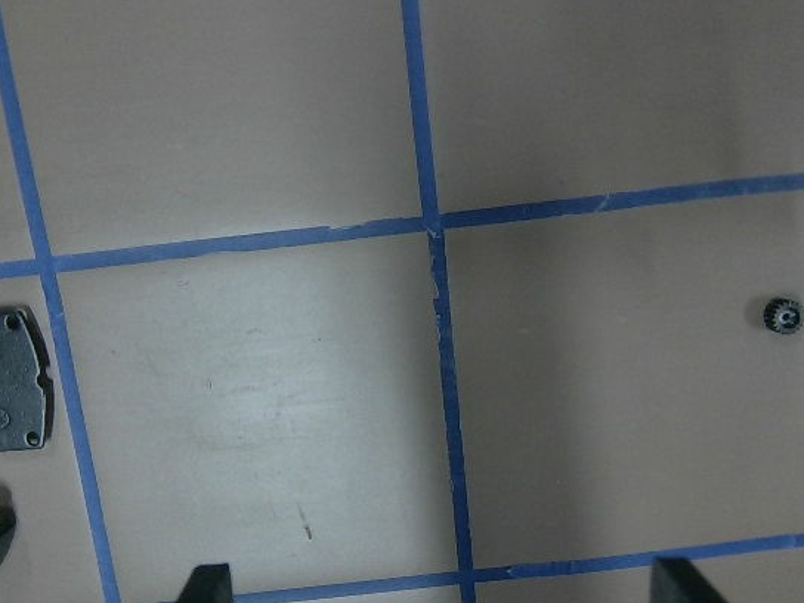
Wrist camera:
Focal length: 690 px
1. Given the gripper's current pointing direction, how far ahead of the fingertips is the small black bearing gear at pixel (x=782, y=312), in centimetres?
about 27 centimetres
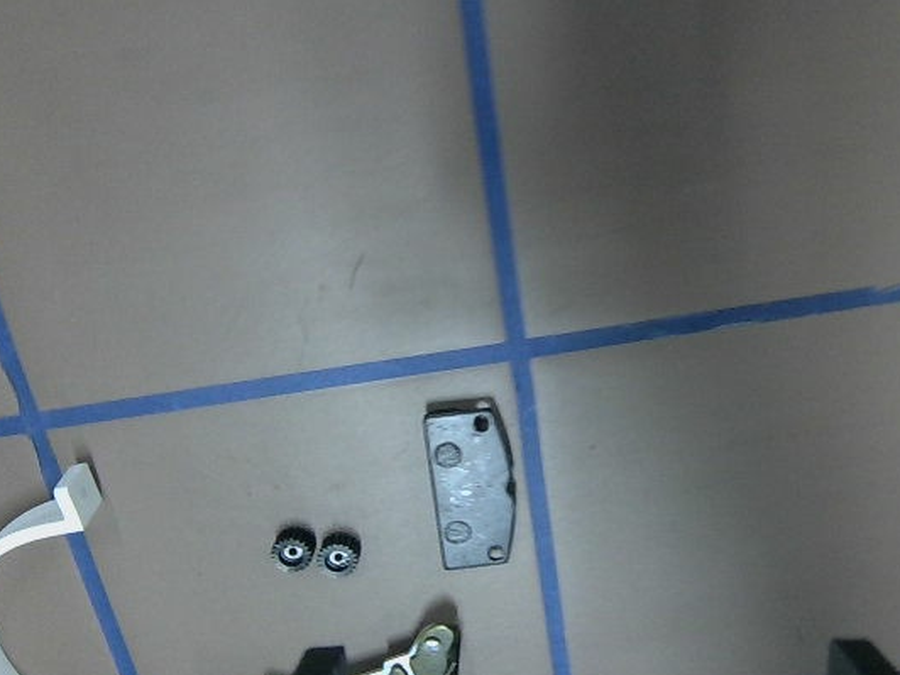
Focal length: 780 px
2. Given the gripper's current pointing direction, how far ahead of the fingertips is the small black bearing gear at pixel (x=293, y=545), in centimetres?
about 24 centimetres
